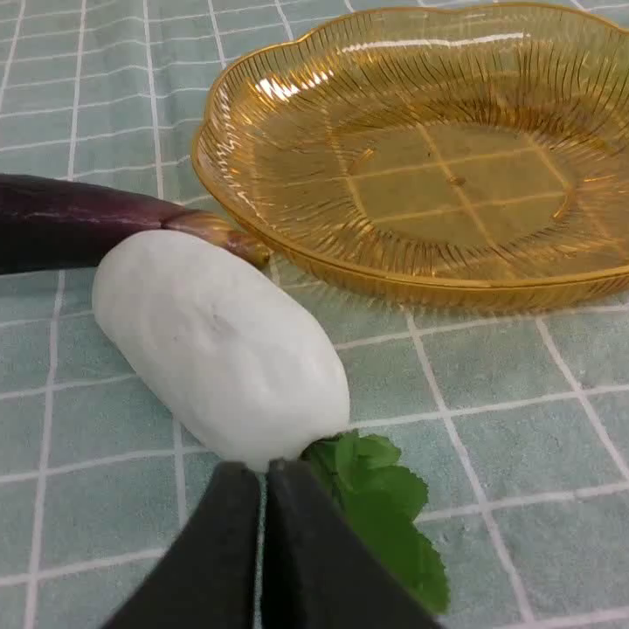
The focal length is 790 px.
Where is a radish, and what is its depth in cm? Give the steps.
Location: (227, 348)
Edge pixels: (162, 400), (281, 291)
Span in the image = √((281 − 162)² + (400 − 291)²) = 161 px
Actual span ≈ 5.4 cm
Distance from the camera = focal length × actual span ÷ span in the image = 790 × 5.4 ÷ 161 = 26.5 cm
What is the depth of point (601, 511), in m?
0.245
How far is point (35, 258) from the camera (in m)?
0.340
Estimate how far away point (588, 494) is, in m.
0.250
